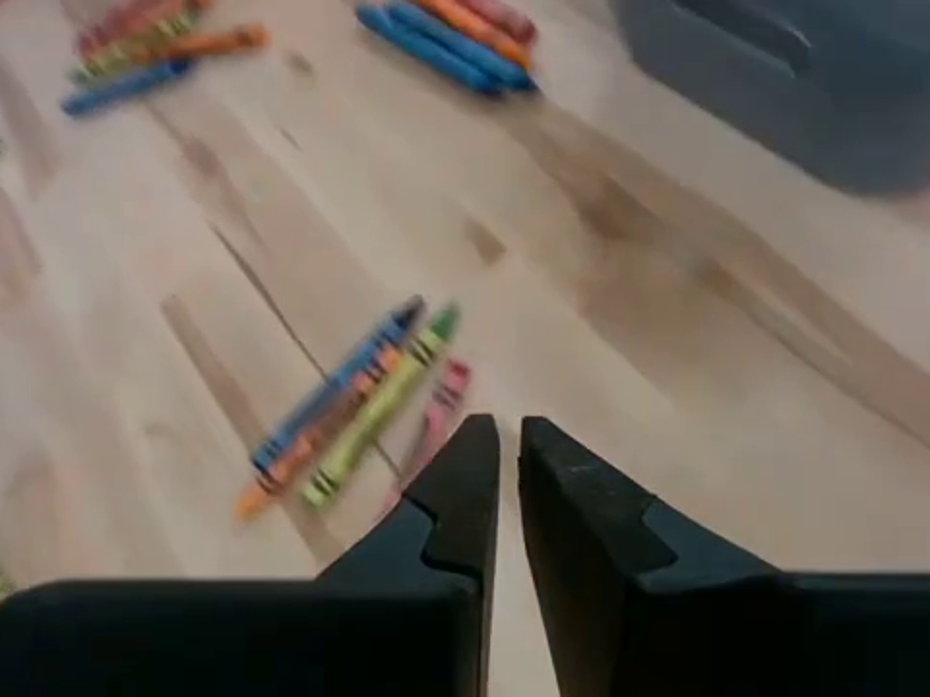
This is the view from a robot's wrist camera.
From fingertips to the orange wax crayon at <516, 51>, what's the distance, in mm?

195mm

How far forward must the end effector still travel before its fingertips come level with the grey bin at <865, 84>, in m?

0.06m

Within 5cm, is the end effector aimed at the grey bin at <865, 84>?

nope

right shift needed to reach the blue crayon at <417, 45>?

nope

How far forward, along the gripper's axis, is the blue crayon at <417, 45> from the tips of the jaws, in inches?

8in

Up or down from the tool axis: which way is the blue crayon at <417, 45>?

up

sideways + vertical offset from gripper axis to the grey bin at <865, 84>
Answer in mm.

84mm to the right, 61mm up

